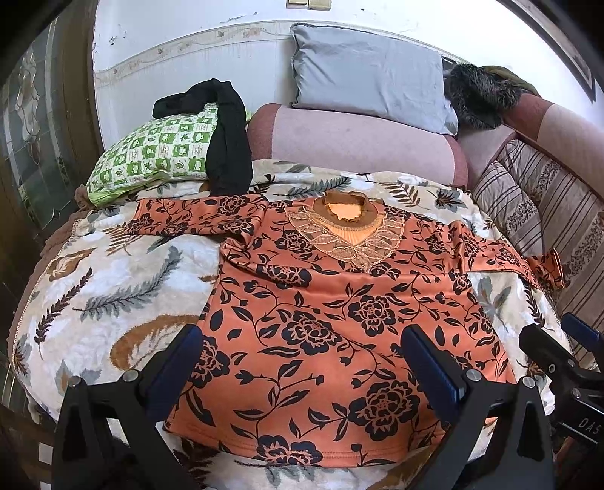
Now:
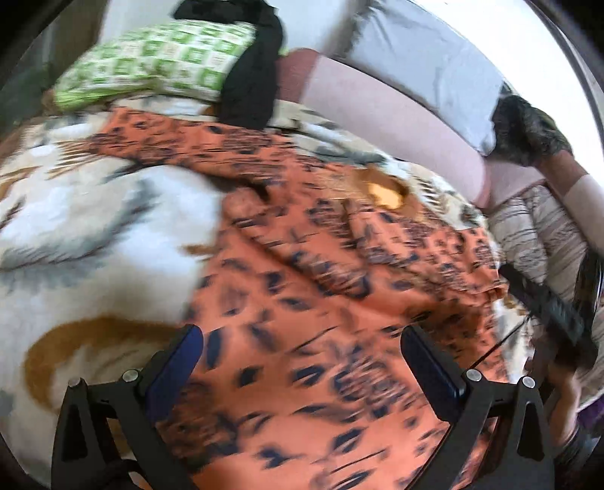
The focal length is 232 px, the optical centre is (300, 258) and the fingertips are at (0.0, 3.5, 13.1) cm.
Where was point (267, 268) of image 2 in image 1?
[246, 279]
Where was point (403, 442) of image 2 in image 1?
[339, 373]
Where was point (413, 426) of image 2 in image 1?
[349, 363]
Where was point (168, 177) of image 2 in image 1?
[186, 241]
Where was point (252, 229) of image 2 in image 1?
[233, 260]
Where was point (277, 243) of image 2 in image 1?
[249, 264]
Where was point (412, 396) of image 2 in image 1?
[349, 343]
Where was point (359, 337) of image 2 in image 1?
[307, 308]
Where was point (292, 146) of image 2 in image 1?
[263, 198]
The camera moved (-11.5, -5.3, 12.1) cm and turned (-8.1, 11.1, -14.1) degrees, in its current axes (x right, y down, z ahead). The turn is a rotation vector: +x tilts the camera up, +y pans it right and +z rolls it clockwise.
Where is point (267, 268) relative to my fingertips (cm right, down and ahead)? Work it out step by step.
Same point in image 1: (246, 279)
Lens distortion: small
Corrected for the turn = (246, 279) rotated by (8.1, -11.1, 14.1) degrees = (196, 226)
Shift in x = 196 - 267 = -71 px
Pixels from centre = 196 - 300 = -104 px
Depth = (focal length * move right - pixels from centre * move ahead) / shift = (232 * (-11.5) - (-104) * 12.1) / (-71) = (-2668 - (-1258.4)) / (-71) = -1409.6 / (-71) = 19.9 cm
Right of the camera = (x - centre x) * depth / focal length = (267 - 300) * 19.9 / 232 = -2.8 cm
Down from the camera = (y - centre y) * depth / focal length = (268 - 258) * 19.9 / 232 = 0.9 cm
From the fingertips = (right, down, depth) - fingertips = (-2.8, 0.9, 19.9) - (0.0, 3.5, 13.1) = (-2.8, -2.6, 6.8) cm
Between the fingers? no
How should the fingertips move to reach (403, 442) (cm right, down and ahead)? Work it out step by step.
Same point in image 1: (339, 373)
Lens distortion: too large to triangulate
Depth ~ 12.8 cm
Right of the camera ~ 8.2 cm
Down from the camera ~ 14.7 cm
From the fingertips = (right, down, depth) - fingertips = (8.2, 14.7, 12.8) - (0.0, 3.5, 13.1) = (8.2, 11.2, -0.3) cm
Between the fingers? no
